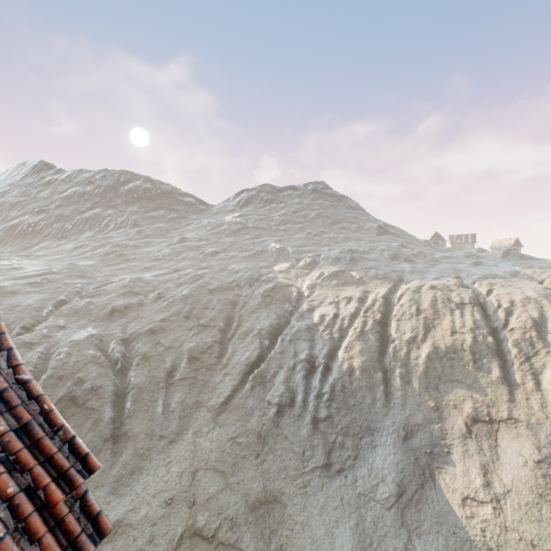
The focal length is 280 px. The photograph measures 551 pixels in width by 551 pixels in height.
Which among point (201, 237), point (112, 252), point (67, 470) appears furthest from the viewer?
point (201, 237)

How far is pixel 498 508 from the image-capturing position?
1421 cm

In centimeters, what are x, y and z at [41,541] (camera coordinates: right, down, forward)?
(-188, 214, 221)

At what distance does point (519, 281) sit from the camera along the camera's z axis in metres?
34.3

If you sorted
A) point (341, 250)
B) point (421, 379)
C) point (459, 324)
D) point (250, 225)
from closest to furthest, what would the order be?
point (421, 379)
point (459, 324)
point (341, 250)
point (250, 225)

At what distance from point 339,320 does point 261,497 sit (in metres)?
18.7

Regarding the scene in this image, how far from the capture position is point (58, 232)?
75562mm

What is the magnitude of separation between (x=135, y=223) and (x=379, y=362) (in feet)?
254

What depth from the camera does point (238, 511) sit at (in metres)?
15.1

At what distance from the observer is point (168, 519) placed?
14.6 metres

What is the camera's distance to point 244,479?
16750 mm

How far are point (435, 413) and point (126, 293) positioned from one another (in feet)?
121

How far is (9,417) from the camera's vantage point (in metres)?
2.61

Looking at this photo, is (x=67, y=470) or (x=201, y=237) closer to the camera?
(x=67, y=470)

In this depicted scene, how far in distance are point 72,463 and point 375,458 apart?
19528 millimetres

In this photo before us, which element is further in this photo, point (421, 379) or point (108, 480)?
point (421, 379)

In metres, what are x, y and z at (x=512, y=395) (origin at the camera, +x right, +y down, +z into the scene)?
(16.91, 8.56, 19.64)

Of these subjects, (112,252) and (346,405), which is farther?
(112,252)

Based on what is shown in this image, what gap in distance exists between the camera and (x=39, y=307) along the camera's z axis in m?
32.1

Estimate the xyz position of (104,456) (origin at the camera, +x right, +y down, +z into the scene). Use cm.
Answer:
(-1095, 1161, 1766)

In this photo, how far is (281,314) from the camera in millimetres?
33469

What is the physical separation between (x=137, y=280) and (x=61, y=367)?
2029cm

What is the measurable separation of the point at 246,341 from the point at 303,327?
247 inches
